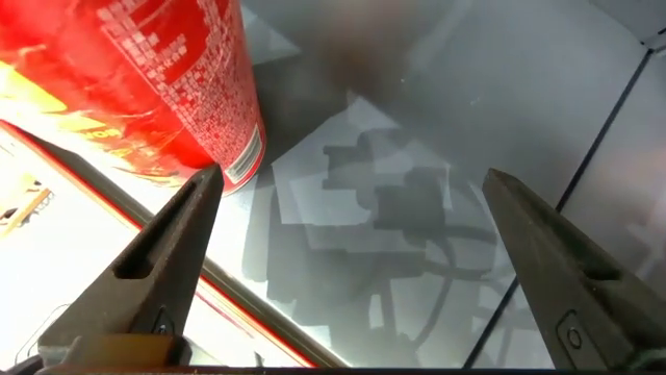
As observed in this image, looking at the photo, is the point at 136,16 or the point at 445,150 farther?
the point at 445,150

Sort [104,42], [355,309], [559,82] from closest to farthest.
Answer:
1. [104,42]
2. [355,309]
3. [559,82]

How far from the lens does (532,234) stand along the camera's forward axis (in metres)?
0.095

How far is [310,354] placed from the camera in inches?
7.27

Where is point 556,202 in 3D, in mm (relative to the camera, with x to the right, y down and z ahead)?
(148, 11, 228)

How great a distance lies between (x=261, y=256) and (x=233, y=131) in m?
0.085

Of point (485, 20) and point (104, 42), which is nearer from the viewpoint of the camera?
point (104, 42)

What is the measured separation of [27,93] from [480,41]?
0.259 m

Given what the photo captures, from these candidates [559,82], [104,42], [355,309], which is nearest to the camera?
[104,42]

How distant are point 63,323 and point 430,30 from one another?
25.4cm

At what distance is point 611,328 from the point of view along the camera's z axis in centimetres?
6.8

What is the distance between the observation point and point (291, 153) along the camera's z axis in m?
0.207

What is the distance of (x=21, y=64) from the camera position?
65mm

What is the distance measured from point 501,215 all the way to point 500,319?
0.122 meters

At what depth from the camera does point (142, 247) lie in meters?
0.087

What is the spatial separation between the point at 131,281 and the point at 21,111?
0.047 meters

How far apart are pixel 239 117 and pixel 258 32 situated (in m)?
0.116

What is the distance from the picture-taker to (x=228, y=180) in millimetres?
164

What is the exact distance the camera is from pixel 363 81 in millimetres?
226

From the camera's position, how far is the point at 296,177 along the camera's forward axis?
204 mm

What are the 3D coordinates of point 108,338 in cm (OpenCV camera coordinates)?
(-4.1, 2.8, 6.3)

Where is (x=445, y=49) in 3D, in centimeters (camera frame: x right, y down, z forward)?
(7.9, -9.6, 24.2)
